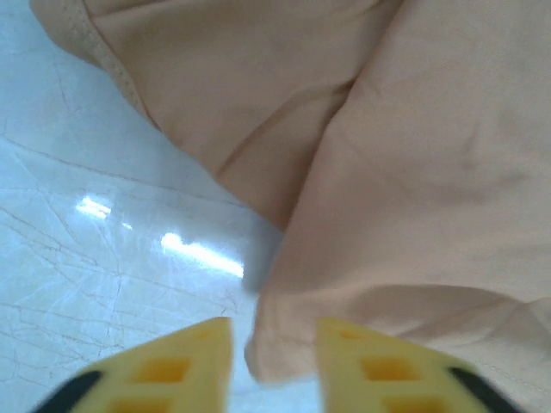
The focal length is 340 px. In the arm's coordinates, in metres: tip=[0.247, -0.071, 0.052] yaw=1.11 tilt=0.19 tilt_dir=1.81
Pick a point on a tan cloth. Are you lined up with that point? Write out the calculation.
Tan cloth: at (413, 172)
Spot straight below the gripper: (258, 269)
Offset right in the image ≈ 0.056 m
Offset up in the image ≈ 0.037 m
Image right, in the arm's axes = (cos(yaw), sin(yaw)) = (cos(1.11), sin(1.11)) = (0.445, 0.896)
Image up, in the arm's axes = (-sin(yaw), cos(yaw)) = (-0.896, 0.445)
Move = offset right × image right + offset up × image up = 0.056 × (0.445, 0.896) + 0.037 × (-0.896, 0.445) = (-0.008, 0.067) m
Target = tip + move = (0.247, -0.071) + (-0.008, 0.067) = (0.239, -0.004) m
Length of the move = √((-0.008)² + 0.067²) = 0.067 m
Lined up (within 0.02 m)? 0.067 ≥ 0.02, so no
